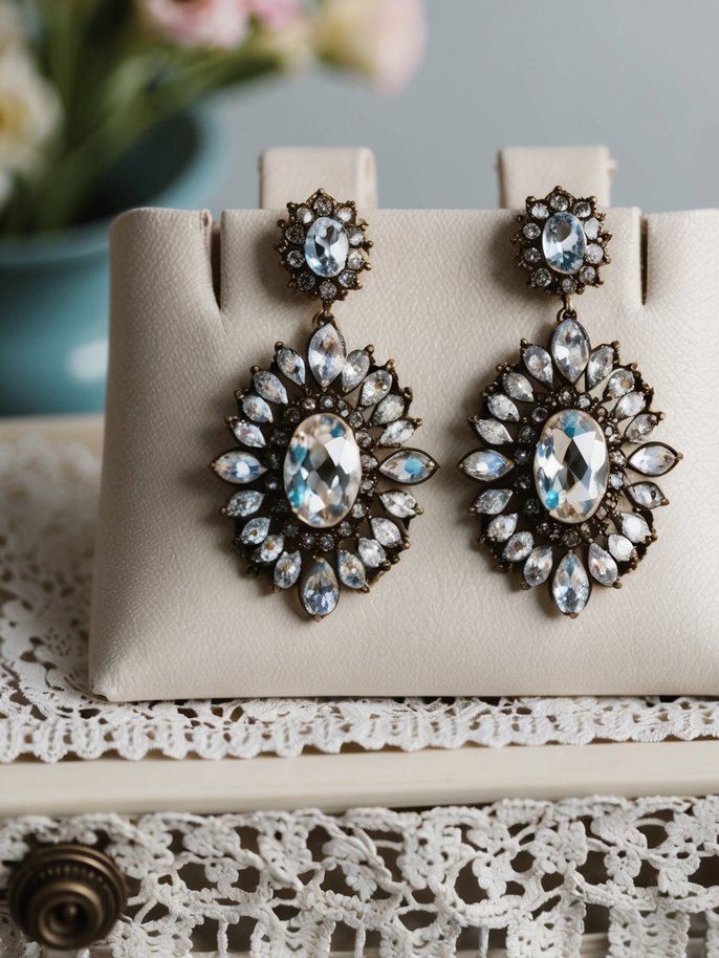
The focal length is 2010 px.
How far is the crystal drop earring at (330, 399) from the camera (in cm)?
29.5
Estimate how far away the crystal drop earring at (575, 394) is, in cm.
29.6
